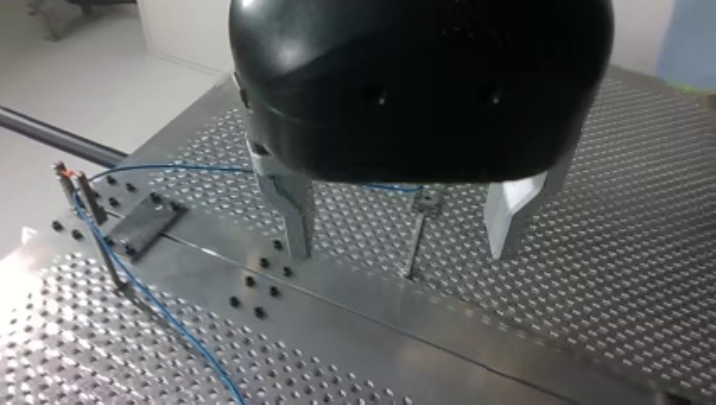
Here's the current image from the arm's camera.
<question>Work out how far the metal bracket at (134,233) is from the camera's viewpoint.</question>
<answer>60.5 cm</answer>
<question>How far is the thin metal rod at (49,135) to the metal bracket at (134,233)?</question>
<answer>28.2 cm</answer>
